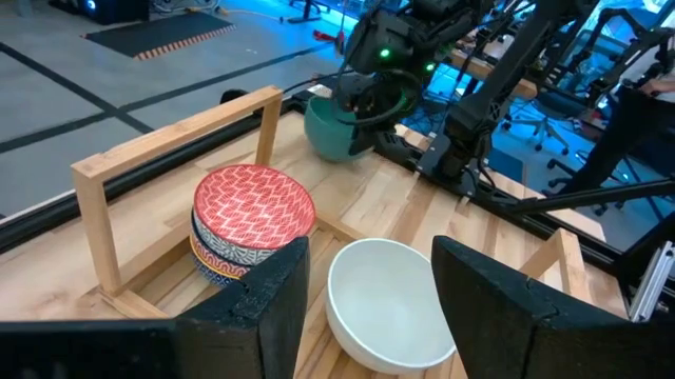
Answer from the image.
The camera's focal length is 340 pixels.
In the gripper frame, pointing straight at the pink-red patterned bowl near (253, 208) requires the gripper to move down.
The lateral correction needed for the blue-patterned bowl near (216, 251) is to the left.
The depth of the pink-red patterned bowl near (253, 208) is 13.5 inches.
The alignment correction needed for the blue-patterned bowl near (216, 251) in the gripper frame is 5.0 inches to the left and 4.1 inches down.
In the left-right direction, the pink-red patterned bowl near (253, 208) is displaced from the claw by 3.9 inches to the left.
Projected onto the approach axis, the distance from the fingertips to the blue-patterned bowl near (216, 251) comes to 7.2 inches.
